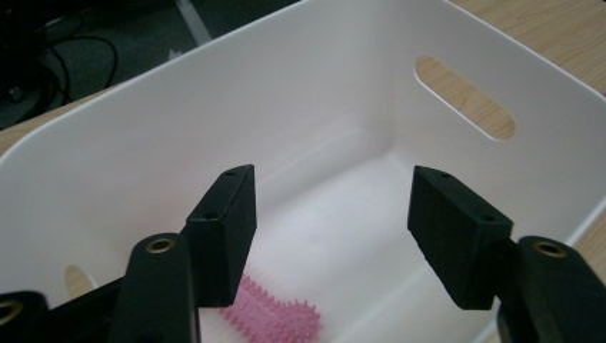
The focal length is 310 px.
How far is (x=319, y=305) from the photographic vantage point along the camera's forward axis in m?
0.239

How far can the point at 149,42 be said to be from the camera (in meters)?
1.369

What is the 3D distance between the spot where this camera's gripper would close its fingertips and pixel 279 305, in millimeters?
139

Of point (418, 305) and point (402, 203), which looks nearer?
point (418, 305)

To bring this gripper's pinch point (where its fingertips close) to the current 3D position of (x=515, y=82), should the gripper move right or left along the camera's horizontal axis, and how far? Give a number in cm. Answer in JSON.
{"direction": "right", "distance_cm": 11.5}

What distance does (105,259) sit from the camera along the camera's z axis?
19.2cm

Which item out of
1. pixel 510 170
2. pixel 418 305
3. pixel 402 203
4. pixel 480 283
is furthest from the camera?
pixel 402 203

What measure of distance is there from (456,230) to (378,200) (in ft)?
0.686

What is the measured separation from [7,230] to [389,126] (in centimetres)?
27.5

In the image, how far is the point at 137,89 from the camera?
0.548 feet

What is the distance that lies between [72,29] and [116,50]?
0.992 feet

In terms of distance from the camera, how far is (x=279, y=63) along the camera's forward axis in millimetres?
216

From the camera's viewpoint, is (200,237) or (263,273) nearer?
(200,237)

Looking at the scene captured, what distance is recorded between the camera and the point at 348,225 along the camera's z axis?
0.269 m

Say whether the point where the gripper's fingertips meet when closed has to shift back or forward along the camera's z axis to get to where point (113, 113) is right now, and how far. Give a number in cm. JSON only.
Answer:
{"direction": "forward", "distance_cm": 5.4}

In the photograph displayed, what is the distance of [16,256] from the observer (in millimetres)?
131

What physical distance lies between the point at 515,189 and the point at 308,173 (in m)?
0.163

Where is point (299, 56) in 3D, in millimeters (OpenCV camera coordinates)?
(-3, -82, 221)

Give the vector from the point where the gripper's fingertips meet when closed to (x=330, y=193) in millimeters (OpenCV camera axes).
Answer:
(16, 12, 170)

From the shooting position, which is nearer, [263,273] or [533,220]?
[533,220]

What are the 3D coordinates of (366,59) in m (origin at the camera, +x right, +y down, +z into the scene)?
(0.052, -0.092, 0.253)

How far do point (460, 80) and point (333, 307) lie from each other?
11.24 inches

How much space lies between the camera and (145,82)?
0.167m

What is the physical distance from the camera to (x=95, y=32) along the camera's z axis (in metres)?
1.416

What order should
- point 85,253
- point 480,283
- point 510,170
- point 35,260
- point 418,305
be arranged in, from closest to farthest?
point 480,283, point 35,260, point 85,253, point 510,170, point 418,305

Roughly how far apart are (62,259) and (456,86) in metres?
0.381

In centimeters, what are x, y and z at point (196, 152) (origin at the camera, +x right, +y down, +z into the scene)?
(-7.7, -1.4, 22.4)
